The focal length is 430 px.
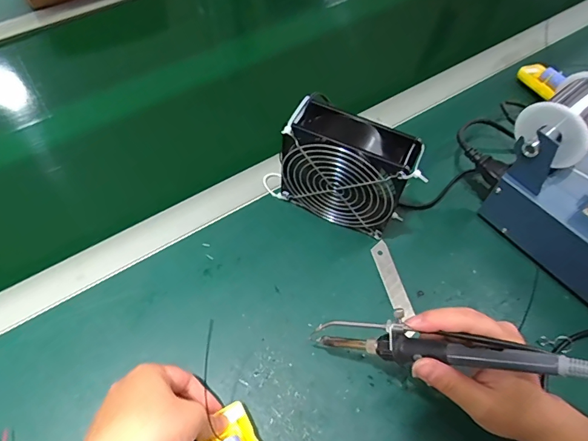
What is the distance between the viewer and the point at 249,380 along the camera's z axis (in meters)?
0.384

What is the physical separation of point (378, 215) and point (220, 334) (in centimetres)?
19.1

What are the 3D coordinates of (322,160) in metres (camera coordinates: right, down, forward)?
(0.026, -0.055, 0.396)

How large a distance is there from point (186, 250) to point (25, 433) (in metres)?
0.205

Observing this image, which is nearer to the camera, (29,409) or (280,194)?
(29,409)

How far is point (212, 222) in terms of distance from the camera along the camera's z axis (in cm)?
47.1

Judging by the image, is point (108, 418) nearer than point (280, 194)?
Yes

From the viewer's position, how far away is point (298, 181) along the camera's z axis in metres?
0.437

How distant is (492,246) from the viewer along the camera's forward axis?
45.9cm

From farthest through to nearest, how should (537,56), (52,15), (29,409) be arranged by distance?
1. (52,15)
2. (537,56)
3. (29,409)

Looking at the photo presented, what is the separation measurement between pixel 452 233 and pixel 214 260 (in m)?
0.260

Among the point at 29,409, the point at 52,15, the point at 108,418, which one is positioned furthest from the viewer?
the point at 52,15

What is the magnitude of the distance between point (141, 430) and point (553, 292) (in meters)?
0.392

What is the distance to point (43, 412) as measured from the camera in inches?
14.37

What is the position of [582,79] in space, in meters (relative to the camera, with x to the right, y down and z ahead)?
(0.257, -0.125, 0.382)

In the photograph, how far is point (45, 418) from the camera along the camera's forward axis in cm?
36.3

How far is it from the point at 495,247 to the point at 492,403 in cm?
20.6

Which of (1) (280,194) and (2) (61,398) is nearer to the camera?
(2) (61,398)

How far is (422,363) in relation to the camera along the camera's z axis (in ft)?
0.968

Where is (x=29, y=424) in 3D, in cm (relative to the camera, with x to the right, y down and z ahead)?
(-22.1, 17.1, 36.0)

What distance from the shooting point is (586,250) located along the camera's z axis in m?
0.389

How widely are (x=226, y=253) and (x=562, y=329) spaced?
13.48 inches

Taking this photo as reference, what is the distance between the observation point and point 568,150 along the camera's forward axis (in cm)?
40.0
